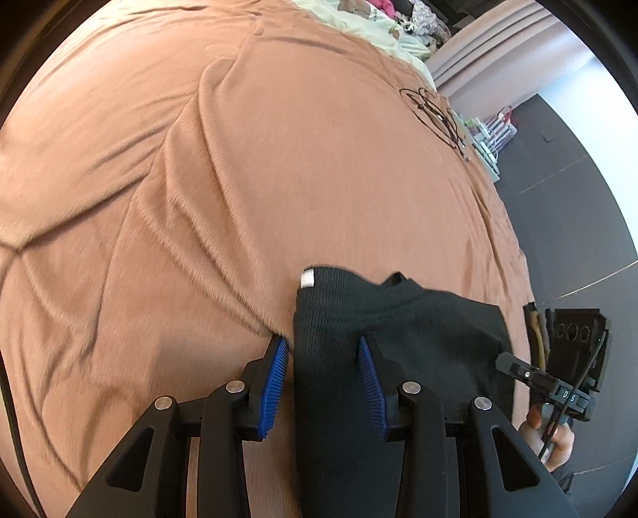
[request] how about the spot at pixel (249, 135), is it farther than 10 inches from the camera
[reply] no
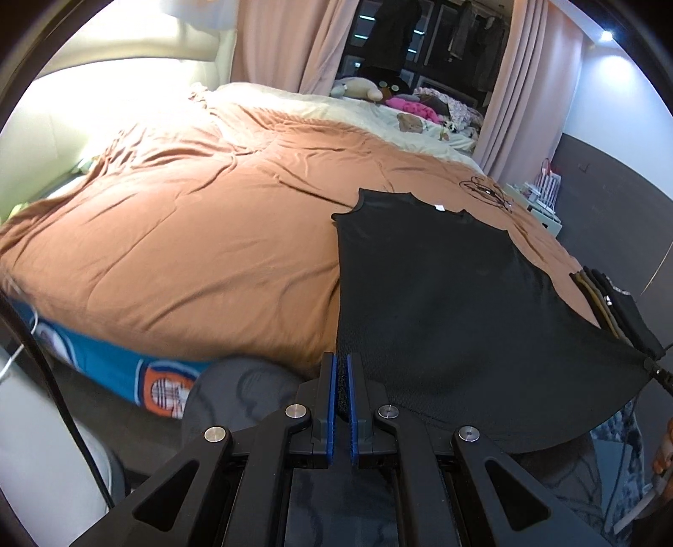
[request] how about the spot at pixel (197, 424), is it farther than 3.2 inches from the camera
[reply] yes
